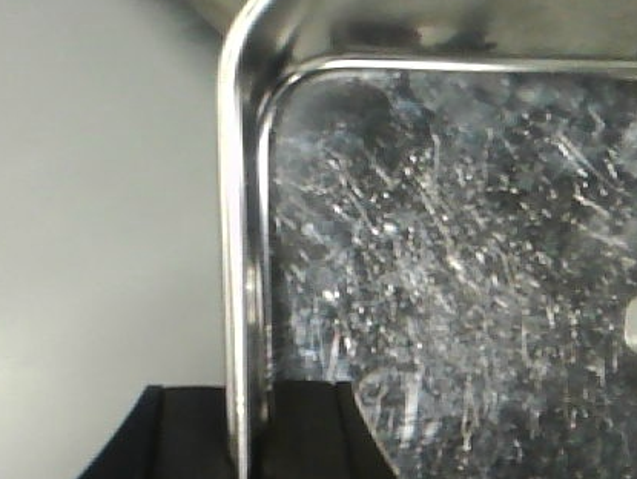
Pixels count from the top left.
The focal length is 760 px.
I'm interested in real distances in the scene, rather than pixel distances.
| the spot at pixel [536, 436] → the spot at pixel [608, 204] length | 5.0 centimeters |
| the silver tray at [498, 261] → the spot at pixel [154, 415] length | 7.9 centimeters |
| the spot at pixel [496, 412] → the spot at pixel [28, 390] length | 111.5 centimeters |
| the spot at pixel [636, 145] → the spot at pixel [295, 33] length | 7.7 centimeters |
| the silver tray at [498, 261] observed depth | 15.5 centimeters |
| sensor-to-spot at pixel [536, 436] distance | 15.4 centimeters |
